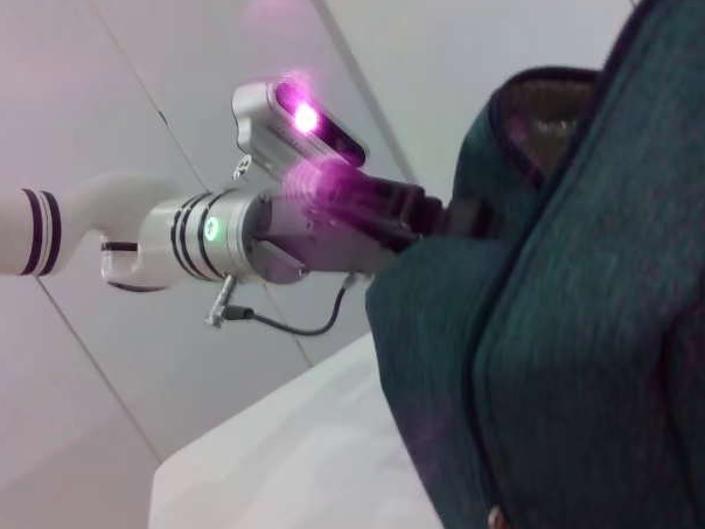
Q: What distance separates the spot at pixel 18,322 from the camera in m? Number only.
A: 1.30
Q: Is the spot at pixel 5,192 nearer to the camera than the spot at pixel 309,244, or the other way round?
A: spot at pixel 309,244
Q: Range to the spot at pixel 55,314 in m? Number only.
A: 1.31
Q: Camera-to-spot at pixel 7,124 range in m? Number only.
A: 1.31
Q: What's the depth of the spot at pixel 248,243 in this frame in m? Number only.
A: 0.34
